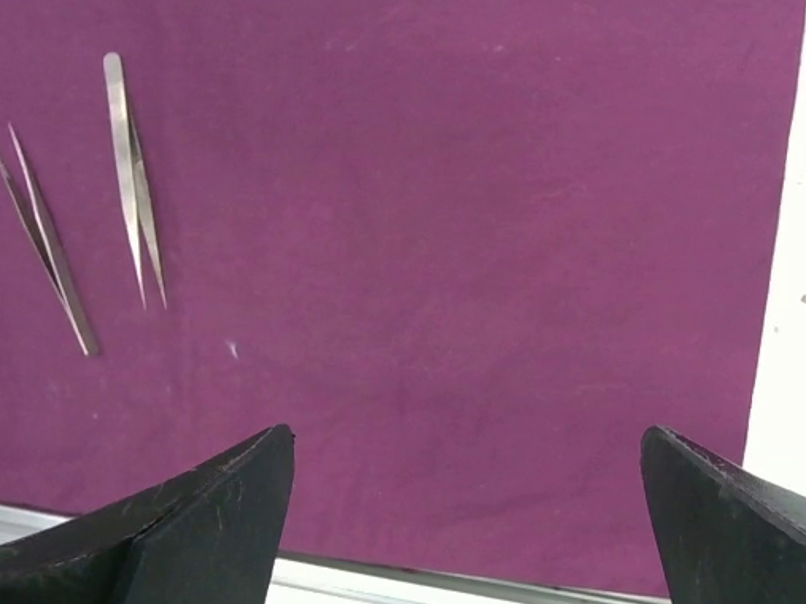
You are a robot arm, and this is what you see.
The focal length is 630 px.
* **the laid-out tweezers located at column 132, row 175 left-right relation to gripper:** left
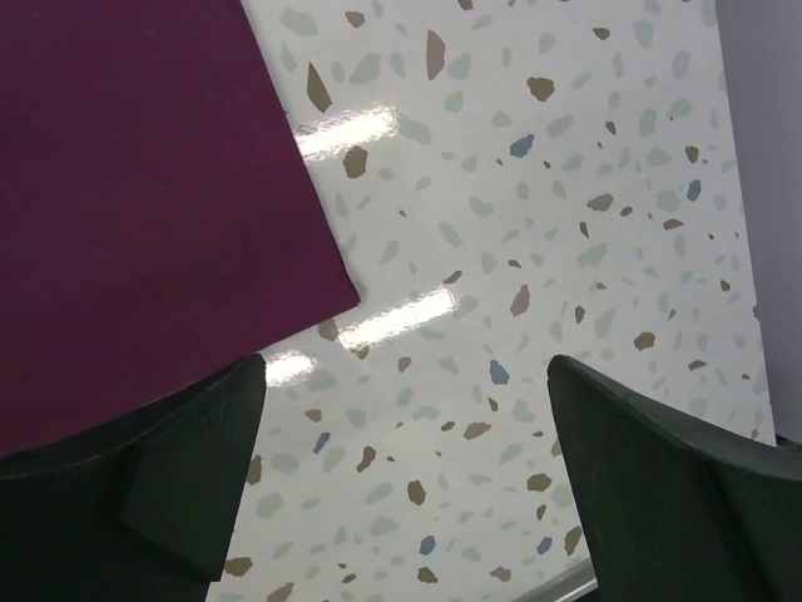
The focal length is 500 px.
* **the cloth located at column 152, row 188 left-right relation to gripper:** left
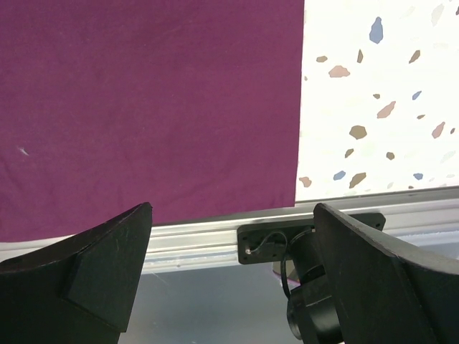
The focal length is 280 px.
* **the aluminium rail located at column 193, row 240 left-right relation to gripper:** left
